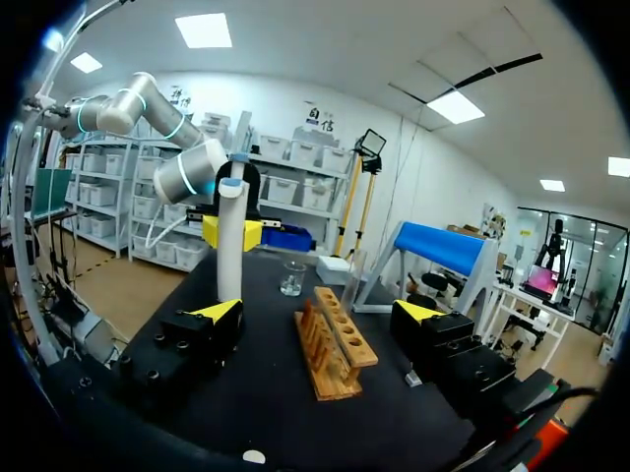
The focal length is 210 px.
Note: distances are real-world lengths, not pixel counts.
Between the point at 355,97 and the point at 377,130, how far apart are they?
1.842 feet

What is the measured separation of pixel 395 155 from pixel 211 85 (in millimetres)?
2769

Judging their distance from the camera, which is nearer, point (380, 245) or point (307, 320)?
point (307, 320)

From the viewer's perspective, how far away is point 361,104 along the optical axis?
2.478 meters

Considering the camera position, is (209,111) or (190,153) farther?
(209,111)

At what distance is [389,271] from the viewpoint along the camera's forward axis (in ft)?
9.650

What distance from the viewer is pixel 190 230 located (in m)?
1.837

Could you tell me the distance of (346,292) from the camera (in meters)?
0.311

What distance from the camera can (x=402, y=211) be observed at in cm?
284.0

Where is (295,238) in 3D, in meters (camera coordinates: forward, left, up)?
(1.983, 0.224, -0.075)

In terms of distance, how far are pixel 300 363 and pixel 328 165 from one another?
6.354 feet

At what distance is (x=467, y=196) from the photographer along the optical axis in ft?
10.284

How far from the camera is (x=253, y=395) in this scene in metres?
0.205

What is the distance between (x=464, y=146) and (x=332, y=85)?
2466 mm

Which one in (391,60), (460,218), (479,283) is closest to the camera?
(479,283)

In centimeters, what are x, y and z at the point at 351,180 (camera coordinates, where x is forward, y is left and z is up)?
(204.8, -33.1, 50.8)

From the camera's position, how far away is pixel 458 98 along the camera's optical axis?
162.6 centimetres

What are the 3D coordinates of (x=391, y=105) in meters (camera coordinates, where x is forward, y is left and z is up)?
(2.415, -1.012, 1.755)

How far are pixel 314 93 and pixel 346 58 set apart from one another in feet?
2.584

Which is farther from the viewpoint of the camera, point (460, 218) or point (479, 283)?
point (460, 218)

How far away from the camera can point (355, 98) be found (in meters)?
2.445

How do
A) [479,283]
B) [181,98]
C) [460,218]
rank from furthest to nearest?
[460,218] > [181,98] > [479,283]

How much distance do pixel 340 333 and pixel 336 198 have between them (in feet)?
7.304
